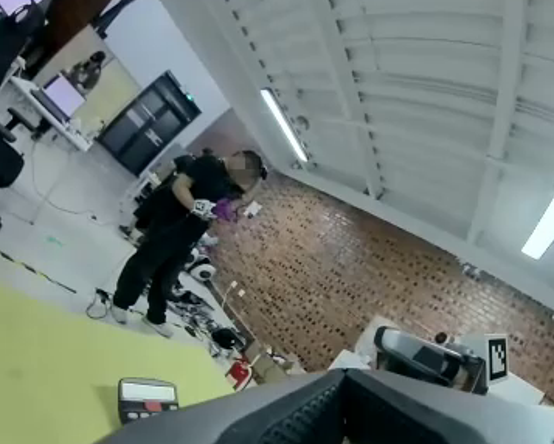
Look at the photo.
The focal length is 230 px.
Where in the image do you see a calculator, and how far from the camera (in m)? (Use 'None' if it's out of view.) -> x=148, y=396, 0.34 m
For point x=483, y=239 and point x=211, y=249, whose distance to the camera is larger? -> Point x=211, y=249.
